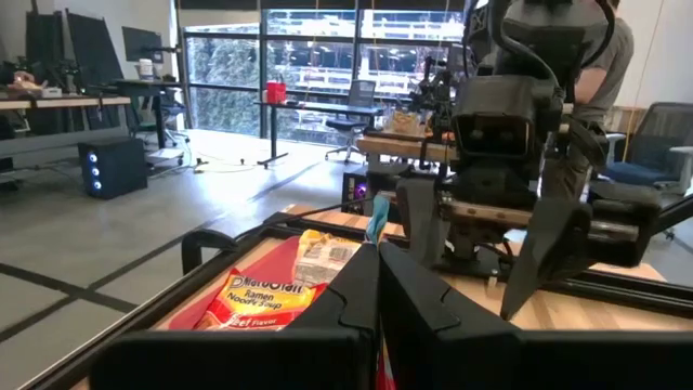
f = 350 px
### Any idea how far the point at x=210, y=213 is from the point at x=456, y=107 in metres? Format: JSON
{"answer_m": 3.0}

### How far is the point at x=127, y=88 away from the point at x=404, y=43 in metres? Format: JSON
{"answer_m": 3.1}

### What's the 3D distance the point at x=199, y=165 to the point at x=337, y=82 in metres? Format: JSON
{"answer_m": 2.0}

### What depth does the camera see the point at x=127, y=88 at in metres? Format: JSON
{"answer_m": 3.5}

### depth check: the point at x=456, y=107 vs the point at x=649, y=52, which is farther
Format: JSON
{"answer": "point at x=649, y=52"}

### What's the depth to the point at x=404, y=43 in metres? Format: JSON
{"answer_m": 4.3}

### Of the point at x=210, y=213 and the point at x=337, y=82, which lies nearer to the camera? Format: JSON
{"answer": "point at x=210, y=213"}

